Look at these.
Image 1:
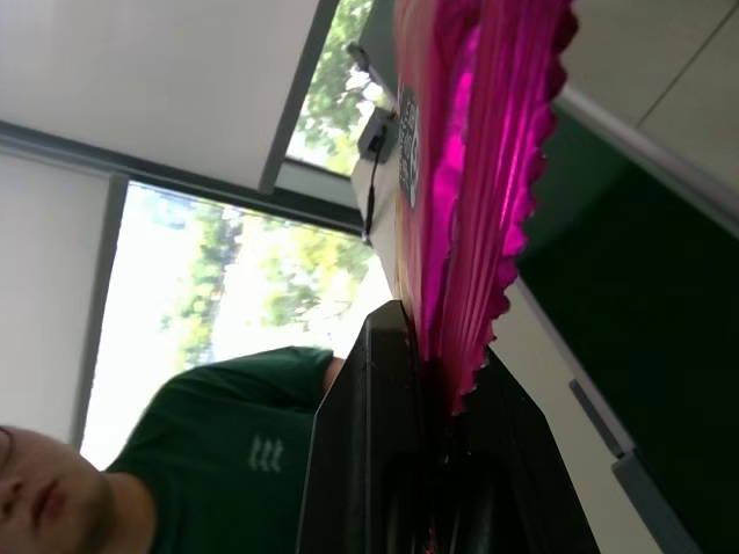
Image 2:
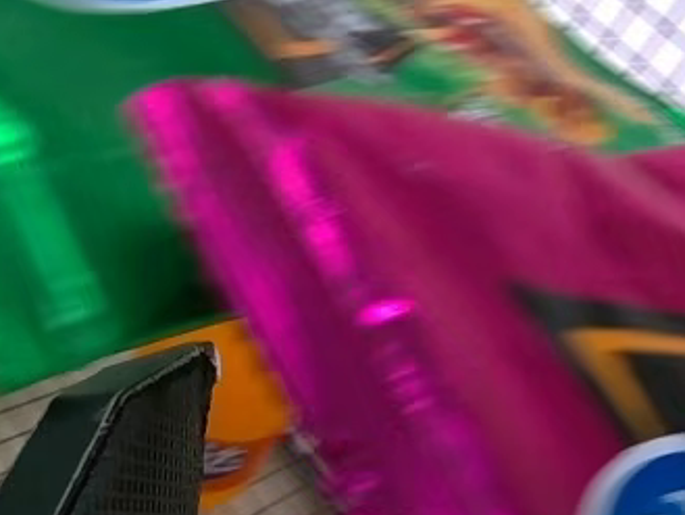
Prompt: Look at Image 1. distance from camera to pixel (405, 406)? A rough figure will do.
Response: 6 cm

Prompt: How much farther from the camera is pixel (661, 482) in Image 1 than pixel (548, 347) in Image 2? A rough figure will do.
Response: 5 cm

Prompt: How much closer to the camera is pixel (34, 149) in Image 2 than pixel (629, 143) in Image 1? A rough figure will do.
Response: 11 cm

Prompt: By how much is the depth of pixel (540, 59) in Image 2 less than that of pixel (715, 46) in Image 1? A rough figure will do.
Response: 4 cm

